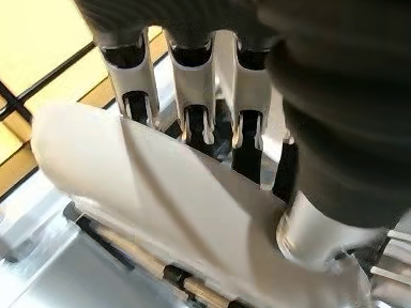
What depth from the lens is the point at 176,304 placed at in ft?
1.434

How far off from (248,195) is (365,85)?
6.3 centimetres

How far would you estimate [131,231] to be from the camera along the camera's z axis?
119mm

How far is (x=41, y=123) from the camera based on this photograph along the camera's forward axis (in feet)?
0.428

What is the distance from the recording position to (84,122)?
0.122 metres

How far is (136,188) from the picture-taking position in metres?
0.111

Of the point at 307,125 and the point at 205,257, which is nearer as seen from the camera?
the point at 307,125

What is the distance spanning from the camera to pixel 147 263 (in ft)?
0.832

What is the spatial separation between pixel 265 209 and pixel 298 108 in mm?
53

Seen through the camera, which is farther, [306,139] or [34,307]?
[34,307]

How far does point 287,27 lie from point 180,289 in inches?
7.65

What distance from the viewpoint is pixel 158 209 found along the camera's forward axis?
0.109 meters

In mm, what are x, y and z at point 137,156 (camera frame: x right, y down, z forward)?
(-23, 1, 112)

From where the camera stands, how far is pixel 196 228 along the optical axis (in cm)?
10.7

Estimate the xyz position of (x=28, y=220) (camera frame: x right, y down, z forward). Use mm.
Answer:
(-177, 68, 333)

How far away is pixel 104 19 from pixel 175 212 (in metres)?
0.058

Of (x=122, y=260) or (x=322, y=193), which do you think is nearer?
(x=322, y=193)

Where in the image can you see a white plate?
(182, 217)
